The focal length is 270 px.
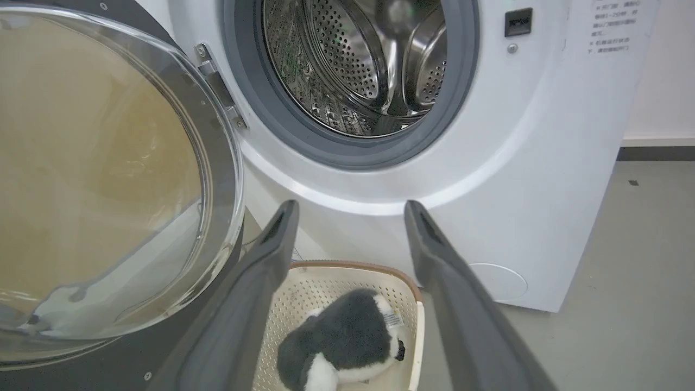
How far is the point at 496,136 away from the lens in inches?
12.15

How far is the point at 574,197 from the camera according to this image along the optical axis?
0.985ft

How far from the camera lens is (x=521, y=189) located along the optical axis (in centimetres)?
32.1

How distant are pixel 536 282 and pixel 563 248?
0.087 metres

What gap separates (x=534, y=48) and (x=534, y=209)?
0.190m

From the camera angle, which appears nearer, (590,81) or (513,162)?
(590,81)

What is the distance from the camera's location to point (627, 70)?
210 mm

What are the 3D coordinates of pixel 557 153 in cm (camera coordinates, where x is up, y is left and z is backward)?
(4.2, -22.6, -27.8)

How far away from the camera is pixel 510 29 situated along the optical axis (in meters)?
0.241

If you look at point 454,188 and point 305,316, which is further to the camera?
point 305,316

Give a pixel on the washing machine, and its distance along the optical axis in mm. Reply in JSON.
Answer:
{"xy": [516, 162], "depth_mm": 302}

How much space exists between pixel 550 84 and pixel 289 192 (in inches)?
16.26

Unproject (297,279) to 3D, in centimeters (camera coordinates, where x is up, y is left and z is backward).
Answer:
(-17.5, 9.9, -53.9)

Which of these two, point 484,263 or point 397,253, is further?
point 397,253

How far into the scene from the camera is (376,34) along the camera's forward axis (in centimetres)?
63.1

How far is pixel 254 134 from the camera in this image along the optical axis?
18.56 inches

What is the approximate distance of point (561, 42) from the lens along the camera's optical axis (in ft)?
0.727

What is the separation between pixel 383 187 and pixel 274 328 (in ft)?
1.101

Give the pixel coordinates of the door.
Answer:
(97, 371)
